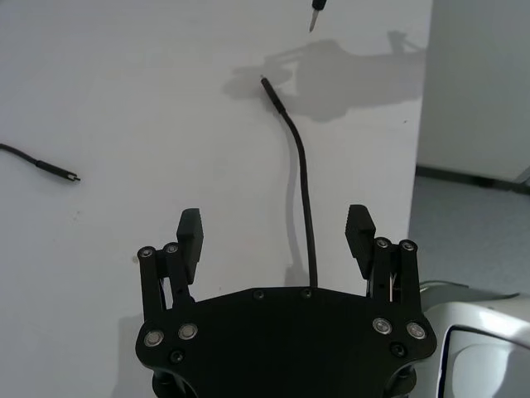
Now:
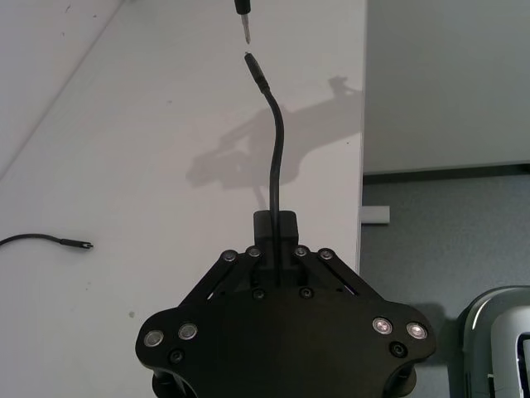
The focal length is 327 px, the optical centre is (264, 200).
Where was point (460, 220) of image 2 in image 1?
[417, 216]
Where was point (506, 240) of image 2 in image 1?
[450, 242]
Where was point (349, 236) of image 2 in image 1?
[402, 219]
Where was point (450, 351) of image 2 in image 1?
hidden
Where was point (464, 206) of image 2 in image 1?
[423, 203]
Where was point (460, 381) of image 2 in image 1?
hidden
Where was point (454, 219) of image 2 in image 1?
[412, 213]
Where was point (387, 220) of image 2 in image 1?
hidden
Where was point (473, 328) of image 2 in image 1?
hidden
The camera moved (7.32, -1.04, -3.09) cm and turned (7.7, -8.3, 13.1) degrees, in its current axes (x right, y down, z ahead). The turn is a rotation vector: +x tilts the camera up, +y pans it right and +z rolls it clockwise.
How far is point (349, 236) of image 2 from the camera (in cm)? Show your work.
Same point in image 1: (402, 219)
Lens distortion: small
Corrected for the turn = (402, 219) rotated by (-7.7, 8.3, -13.1) degrees = (470, 226)
Shift in x = 470 − 349 = 121 px
Pixels from centre = 470 − 264 = 206 px
Depth = (focal length × move right − pixels from centre × move ahead) ÷ shift = (327 × 7.32 − 206 × (-3.09)) ÷ 121 = (2393.64 − (-636.54)) ÷ 121 = 3030.18 ÷ 121 = 25.0 cm
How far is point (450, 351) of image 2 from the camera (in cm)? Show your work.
Same point in image 1: hidden, so can't triangulate
Depth ≈ 101.3 cm
